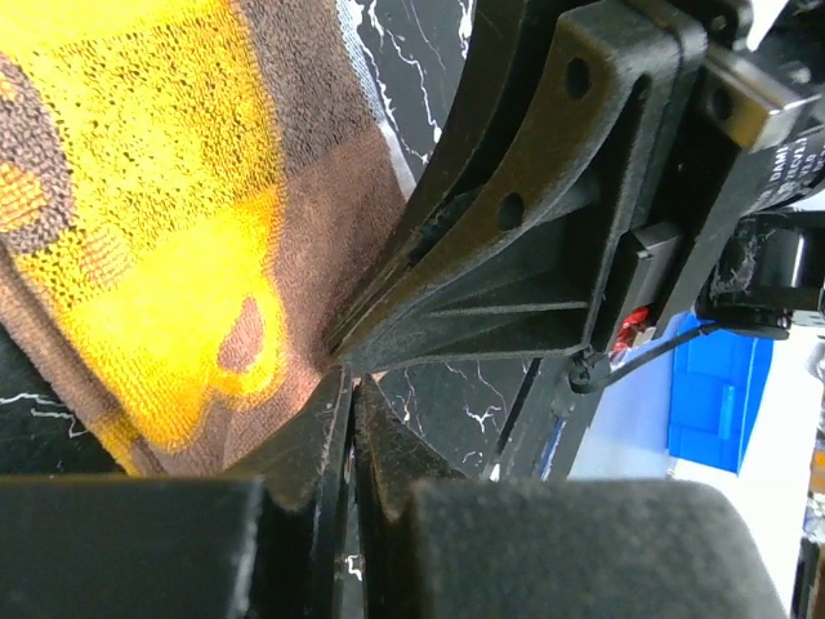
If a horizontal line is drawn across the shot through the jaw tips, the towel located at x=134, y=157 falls above it.
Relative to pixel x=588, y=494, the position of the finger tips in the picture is higher.
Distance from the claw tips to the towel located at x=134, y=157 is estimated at 78 millimeters.
